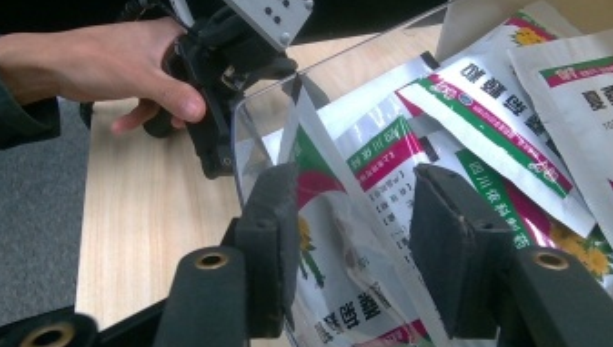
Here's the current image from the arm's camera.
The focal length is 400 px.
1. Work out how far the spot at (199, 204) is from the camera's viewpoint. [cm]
29.1 cm
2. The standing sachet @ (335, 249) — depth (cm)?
11.2 cm
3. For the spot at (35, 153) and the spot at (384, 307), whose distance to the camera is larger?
the spot at (35, 153)
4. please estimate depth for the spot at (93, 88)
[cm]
25.5 cm
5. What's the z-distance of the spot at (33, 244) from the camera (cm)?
95.5 cm
